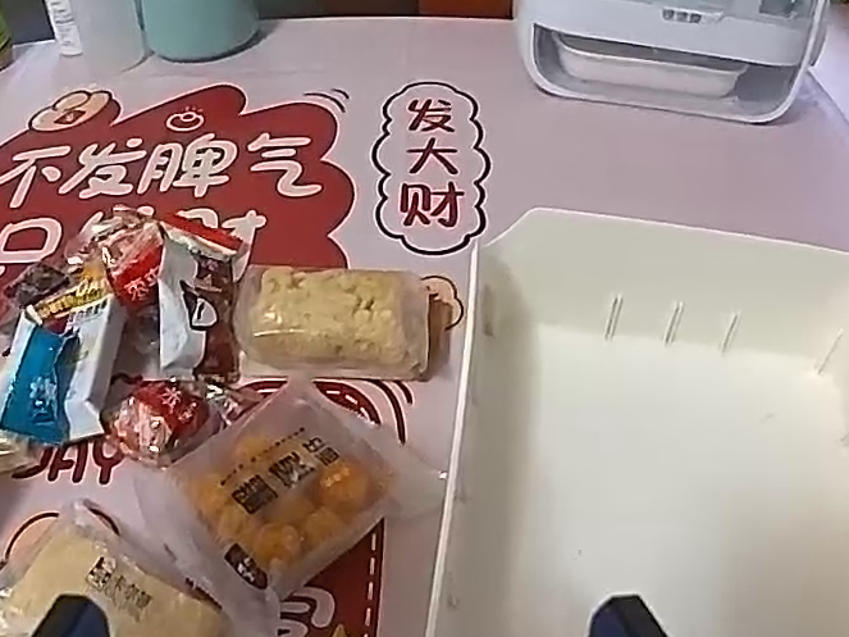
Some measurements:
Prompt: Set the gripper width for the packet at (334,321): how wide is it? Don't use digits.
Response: Six centimetres

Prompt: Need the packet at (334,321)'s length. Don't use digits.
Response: Eleven centimetres

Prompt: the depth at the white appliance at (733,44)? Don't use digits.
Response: Fifty-two centimetres

